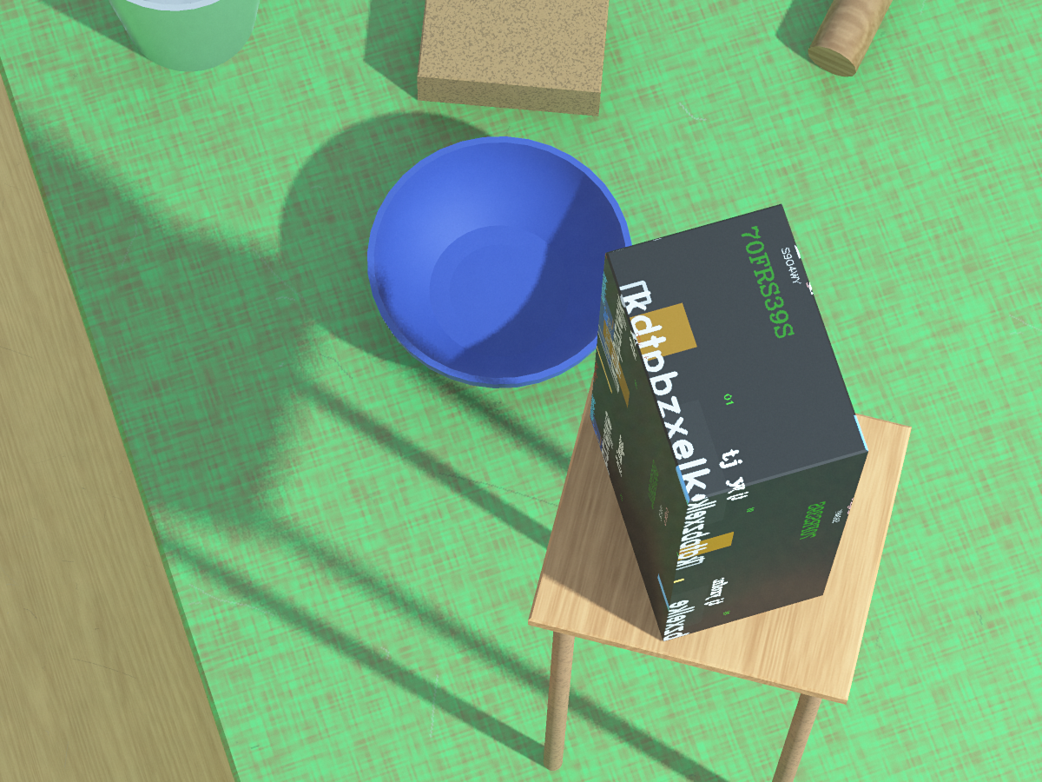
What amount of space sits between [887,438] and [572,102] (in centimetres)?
36.3

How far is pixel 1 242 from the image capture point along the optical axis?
2.402 metres

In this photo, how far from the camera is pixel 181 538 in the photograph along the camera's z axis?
1696 millimetres

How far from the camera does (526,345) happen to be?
1723 millimetres

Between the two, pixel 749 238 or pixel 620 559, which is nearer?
pixel 749 238

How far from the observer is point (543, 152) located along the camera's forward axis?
1.714 m

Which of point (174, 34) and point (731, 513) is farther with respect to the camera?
point (174, 34)

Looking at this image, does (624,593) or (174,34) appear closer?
(624,593)

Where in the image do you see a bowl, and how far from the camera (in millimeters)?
(495,261), 1737 millimeters

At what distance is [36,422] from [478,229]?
68.9 centimetres

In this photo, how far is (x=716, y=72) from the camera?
5.822 feet

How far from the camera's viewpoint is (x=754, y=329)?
1273 mm

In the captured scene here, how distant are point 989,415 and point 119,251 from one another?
40.7cm

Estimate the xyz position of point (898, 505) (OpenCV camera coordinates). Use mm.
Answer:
(171, 52, 1705)

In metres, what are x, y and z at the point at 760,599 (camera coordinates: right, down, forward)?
(0.089, 0.078, 1.401)

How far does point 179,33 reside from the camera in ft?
5.612

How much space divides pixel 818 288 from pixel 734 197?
0.194 ft

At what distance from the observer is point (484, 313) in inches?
68.07
